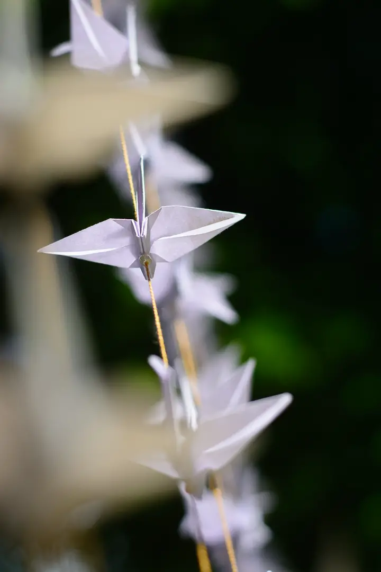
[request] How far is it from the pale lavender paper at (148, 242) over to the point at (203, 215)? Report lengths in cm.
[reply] 2.4
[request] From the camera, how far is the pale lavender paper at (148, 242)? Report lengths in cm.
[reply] 29.0
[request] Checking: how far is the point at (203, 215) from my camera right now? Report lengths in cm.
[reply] 27.9
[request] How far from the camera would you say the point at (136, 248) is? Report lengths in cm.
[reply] 29.3
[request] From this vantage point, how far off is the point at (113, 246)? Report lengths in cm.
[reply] 29.0
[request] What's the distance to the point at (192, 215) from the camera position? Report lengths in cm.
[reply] 28.2
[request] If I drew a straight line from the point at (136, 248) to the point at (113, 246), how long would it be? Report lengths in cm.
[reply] 0.8
